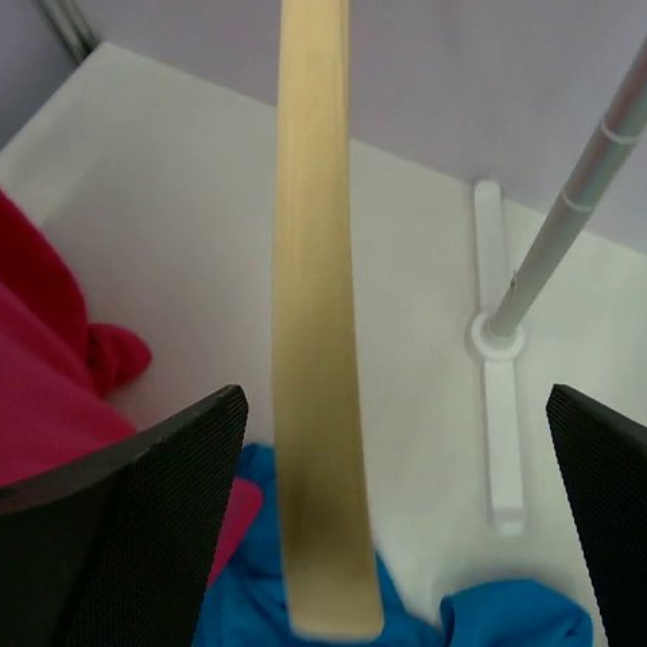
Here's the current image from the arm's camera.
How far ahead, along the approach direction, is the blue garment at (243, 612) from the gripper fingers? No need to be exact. ~1 centimeter
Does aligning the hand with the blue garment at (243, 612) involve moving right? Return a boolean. False
